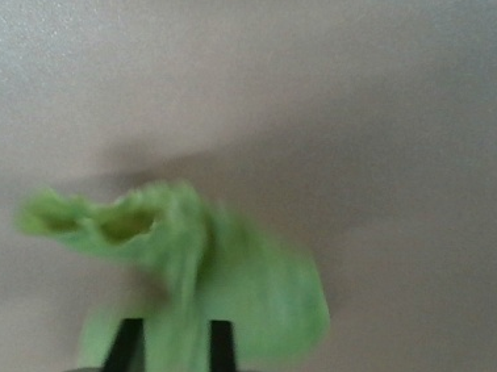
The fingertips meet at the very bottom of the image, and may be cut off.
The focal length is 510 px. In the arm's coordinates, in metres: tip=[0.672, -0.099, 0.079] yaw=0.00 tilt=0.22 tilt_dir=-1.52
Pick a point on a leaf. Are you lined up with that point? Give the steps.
Leaf: pixel (179, 258)
Spot straight below the gripper: (182, 275)
Error right in the image ≈ 0.000 m
Error up in the image ≈ 0.009 m
Image right, in the arm's axes = (cos(yaw), sin(yaw)) = (cos(0.00), sin(0.00)) = (1.000, 0.000)
Image up, in the arm's axes = (-sin(yaw), cos(yaw)) = (0.000, 1.000)
Move = error right · image right + error up · image up = 0.000 · (1.000, 0.000) + 0.009 · (0.000, 1.000) = (0.000, 0.009) m
Target = tip + move = (0.672, -0.099) + (0.000, 0.009) = (0.672, -0.090) m
Length of the move = √(0.000² + 0.009²) = 0.009 m
Lined up (within 0.02 m)? 0.009 < 0.02, so yes
